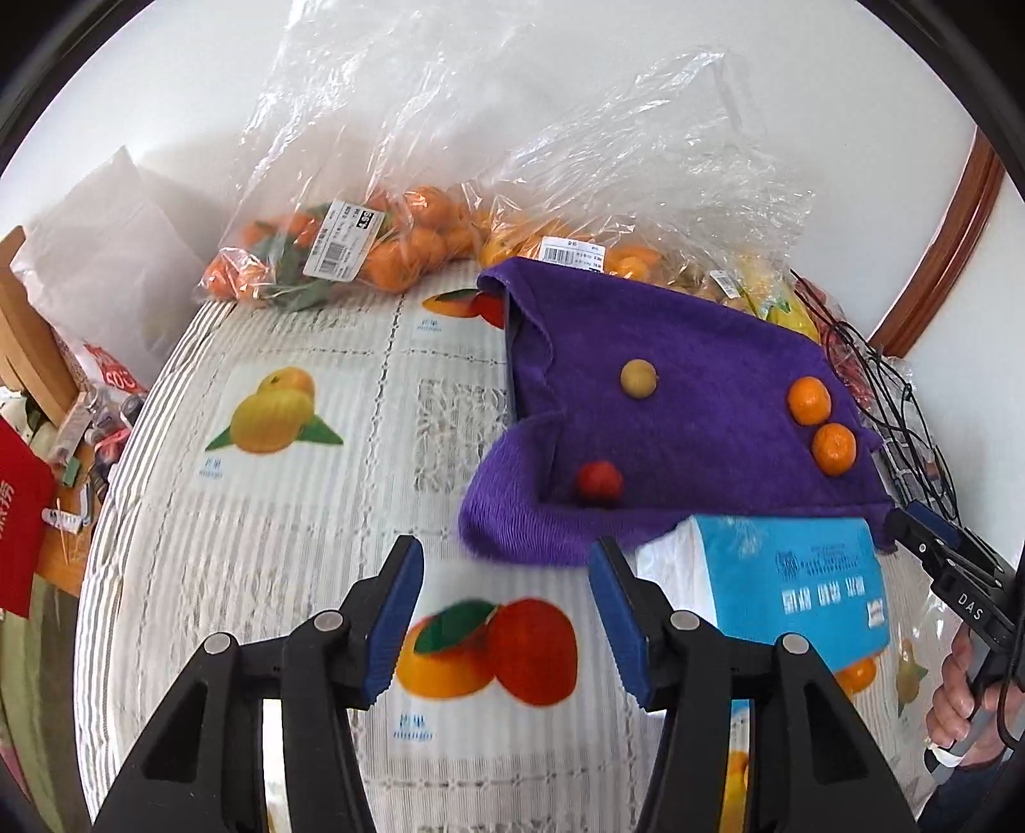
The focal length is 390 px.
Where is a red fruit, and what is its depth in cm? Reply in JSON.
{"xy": [599, 481], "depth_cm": 19.0}
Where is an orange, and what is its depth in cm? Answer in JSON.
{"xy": [809, 403], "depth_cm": 26.4}
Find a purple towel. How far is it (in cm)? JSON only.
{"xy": [713, 443], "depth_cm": 24.8}
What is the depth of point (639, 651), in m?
0.07
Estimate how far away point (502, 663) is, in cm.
15.6
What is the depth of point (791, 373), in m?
0.32
